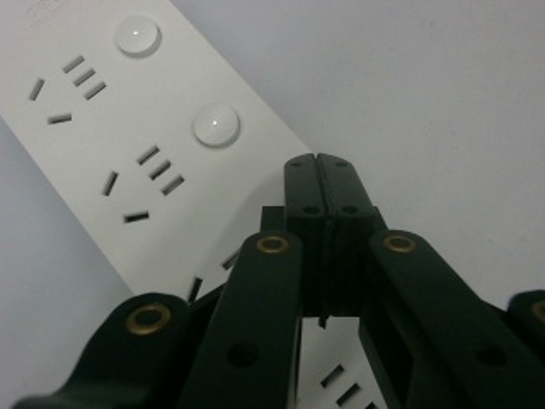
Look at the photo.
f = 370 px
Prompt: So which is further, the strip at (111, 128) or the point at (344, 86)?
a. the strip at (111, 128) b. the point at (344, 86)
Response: b. the point at (344, 86)

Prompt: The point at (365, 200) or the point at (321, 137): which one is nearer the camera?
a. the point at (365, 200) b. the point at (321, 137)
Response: a. the point at (365, 200)

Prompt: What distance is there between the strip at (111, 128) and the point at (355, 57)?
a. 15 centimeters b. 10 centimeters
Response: b. 10 centimeters

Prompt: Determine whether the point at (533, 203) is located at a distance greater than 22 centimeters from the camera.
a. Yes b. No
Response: b. No

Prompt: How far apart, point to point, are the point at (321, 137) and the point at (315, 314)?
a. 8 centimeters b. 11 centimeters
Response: a. 8 centimeters

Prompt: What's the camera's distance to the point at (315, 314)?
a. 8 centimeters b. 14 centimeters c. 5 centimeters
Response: a. 8 centimeters

